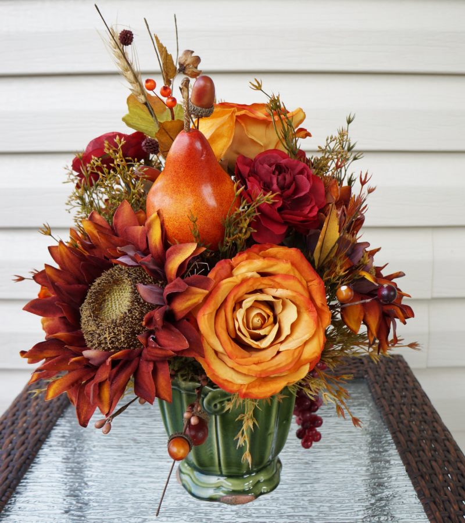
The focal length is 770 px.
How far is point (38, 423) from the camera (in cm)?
87.1
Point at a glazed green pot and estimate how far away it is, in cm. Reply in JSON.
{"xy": [221, 446], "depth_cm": 69.7}
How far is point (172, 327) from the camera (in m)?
0.581
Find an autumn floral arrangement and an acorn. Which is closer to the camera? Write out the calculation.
Autumn floral arrangement: pixel (210, 258), depth ≈ 65.4 cm
Acorn: pixel (202, 97), depth ≈ 59.0 cm
Depths: 59.0 < 65.4
Closer to the camera: acorn
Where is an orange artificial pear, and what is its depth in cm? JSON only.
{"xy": [192, 190], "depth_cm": 61.4}
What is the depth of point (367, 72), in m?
1.038
